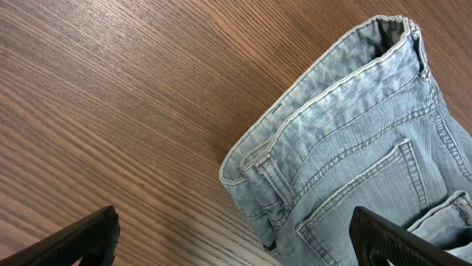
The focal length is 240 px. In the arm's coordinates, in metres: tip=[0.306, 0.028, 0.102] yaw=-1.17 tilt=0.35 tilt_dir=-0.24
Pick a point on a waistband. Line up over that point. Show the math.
Waistband: pixel (324, 88)
Going straight down, the gripper lands at: (206, 148)
Offset right in the image ≈ 0.098 m
Offset up in the image ≈ 0.052 m
Image right, in the arm's axes = (cos(yaw), sin(yaw)) = (cos(-1.17), sin(-1.17)) = (0.390, -0.921)
Image up, in the arm's axes = (-sin(yaw), cos(yaw)) = (0.921, 0.390)
Move = offset right × image right + offset up × image up = 0.098 × (0.390, -0.921) + 0.052 × (0.921, 0.390) = (0.086, -0.070) m
Goal = tip + move = (0.306, 0.028) + (0.086, -0.070) = (0.392, -0.042) m
Length of the move = √(0.086² + (-0.070)²) = 0.111 m
Already lined up (within 0.02 m)? 0.111 ≥ 0.02, so no
